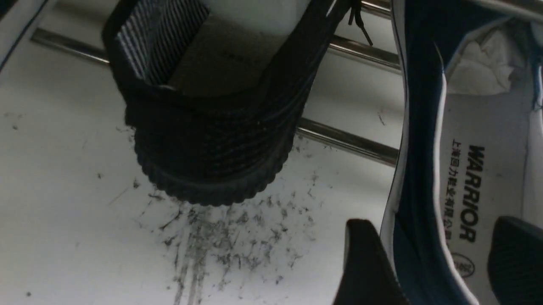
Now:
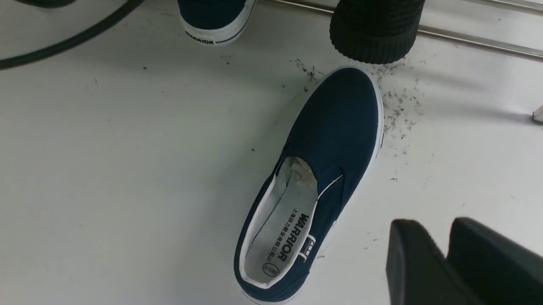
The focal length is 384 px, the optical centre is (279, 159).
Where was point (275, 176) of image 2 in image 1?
out of view
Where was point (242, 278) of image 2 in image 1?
out of view
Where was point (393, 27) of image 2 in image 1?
[220, 166]
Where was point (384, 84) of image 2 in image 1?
hidden
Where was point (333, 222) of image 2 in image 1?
out of view
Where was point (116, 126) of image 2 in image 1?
out of view
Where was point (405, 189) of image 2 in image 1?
out of view
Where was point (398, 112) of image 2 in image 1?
[279, 235]
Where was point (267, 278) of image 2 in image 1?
out of view
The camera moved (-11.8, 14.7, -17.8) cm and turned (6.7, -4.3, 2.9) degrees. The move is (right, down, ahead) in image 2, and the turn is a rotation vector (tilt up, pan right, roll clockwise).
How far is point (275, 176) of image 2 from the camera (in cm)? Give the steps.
Match in image 1: out of view, so can't triangulate
Estimated depth ≈ 37.3 cm
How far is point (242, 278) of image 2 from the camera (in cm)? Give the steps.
Match in image 1: out of view, so can't triangulate
Estimated depth ≈ 32.1 cm
